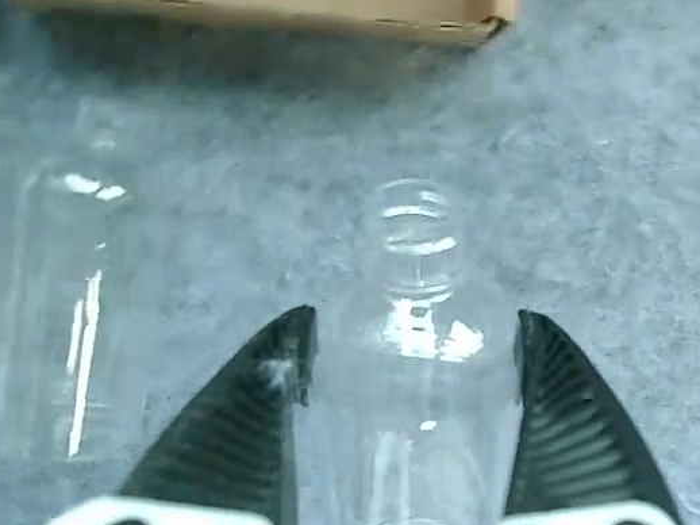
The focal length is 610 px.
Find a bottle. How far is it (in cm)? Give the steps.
Pixel: (69, 397)
Edges: (69, 142), (69, 463)
Size in pixels = 463 - 142 = 321 px
Actual size ≈ 11.3 cm
Depth = focal length × actual size / size in pixels = 610 × 11.3 / 321 = 21.5 cm
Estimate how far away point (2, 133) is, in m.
0.202
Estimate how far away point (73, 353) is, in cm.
21.2
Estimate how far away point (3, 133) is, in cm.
20.2
